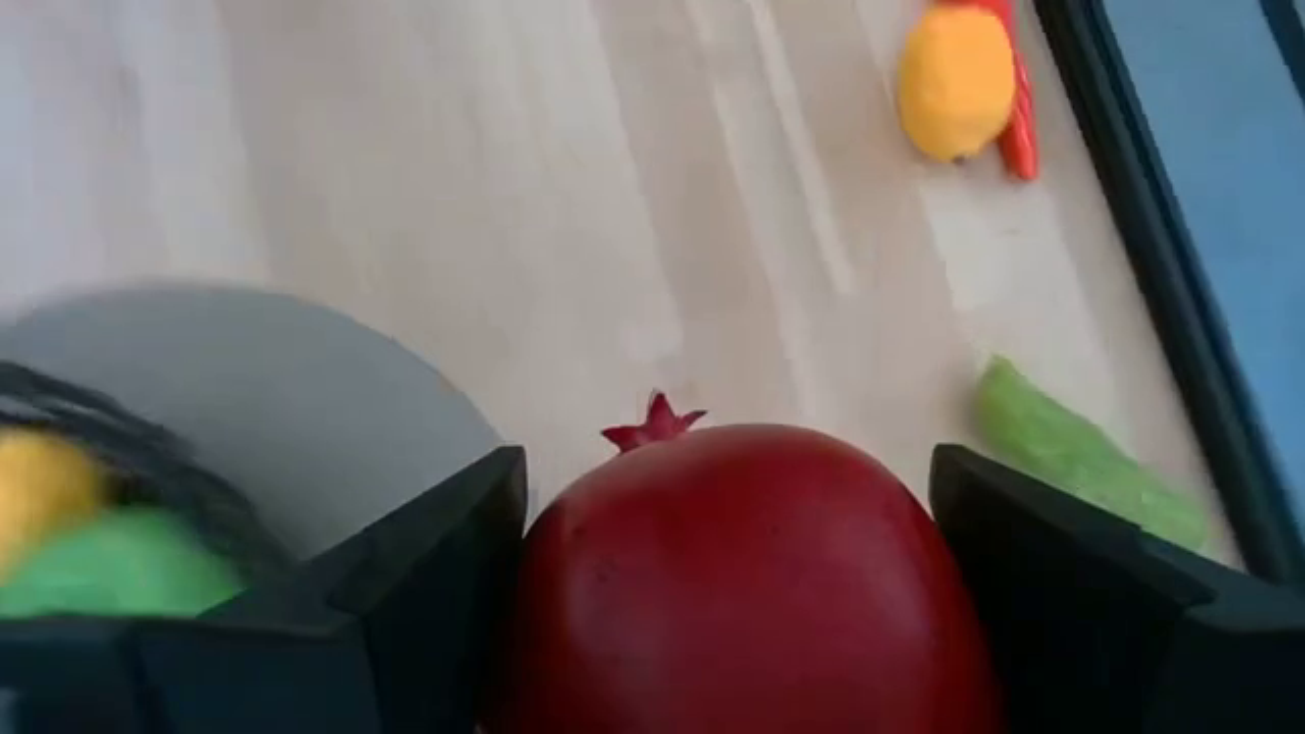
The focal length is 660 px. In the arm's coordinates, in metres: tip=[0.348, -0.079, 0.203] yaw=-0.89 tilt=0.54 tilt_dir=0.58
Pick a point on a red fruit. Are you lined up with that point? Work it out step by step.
Red fruit: pixel (745, 582)
Going straight down, the gripper lands at: (713, 476)
Gap right in the picture ≈ -0.002 m
Gap up in the picture ≈ -0.012 m
Picture right, in the arm's axes = (cos(yaw), sin(yaw)) = (cos(-0.89), sin(-0.89)) = (0.629, -0.777)
Picture up, in the arm's axes = (-sin(yaw), cos(yaw)) = (0.777, 0.629)
Move = gap right × picture right + gap up × picture up = -0.002 × (0.629, -0.777) + (-0.012) × (0.777, 0.629) = (-0.011, -0.006) m
Goal = tip + move = (0.348, -0.079) + (-0.011, -0.006) = (0.337, -0.085) m
Distance to move = √((-0.011)² + (-0.006)²) = 0.013 m
Lined up (within 0.02 m)? 0.013 < 0.02, so yes
